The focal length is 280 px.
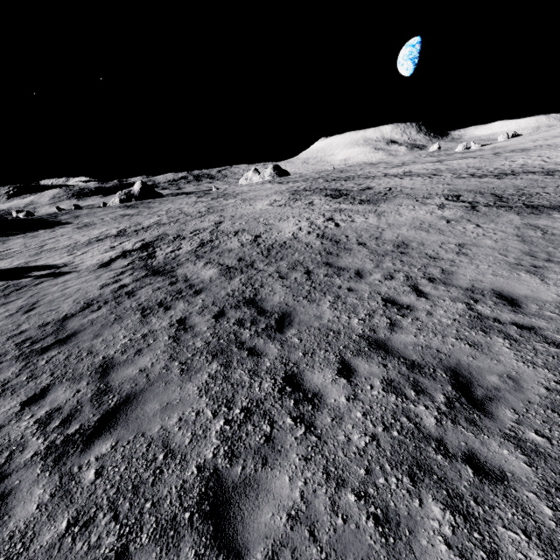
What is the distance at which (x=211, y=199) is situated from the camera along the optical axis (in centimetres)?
5088

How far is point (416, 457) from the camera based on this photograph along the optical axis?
3.52 metres

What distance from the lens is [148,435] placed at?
4188 millimetres

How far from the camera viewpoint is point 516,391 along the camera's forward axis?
14.5 feet

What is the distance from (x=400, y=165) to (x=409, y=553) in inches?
2972

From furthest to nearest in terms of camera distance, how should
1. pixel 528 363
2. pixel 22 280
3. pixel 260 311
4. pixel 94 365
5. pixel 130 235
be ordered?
pixel 130 235
pixel 22 280
pixel 260 311
pixel 94 365
pixel 528 363

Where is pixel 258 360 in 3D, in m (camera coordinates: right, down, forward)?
(-0.44, 1.66, 5.80)

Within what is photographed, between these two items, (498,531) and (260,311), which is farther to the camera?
(260,311)

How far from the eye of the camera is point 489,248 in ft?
35.3

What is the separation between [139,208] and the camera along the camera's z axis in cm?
5112

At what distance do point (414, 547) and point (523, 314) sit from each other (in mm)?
6044

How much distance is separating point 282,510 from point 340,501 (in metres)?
0.65

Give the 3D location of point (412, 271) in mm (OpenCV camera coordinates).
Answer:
(4553, -286, 9617)

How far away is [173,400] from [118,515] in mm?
1795

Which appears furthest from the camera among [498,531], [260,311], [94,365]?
[260,311]

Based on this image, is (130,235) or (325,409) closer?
(325,409)

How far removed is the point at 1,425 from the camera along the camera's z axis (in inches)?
183

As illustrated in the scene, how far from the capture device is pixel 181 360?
19.7 feet

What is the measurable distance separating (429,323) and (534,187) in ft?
74.3

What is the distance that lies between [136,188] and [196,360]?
3344 inches

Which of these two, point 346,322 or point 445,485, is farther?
point 346,322

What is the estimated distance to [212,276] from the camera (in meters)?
11.6

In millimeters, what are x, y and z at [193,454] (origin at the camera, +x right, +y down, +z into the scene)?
(-1177, 2384, 3824)
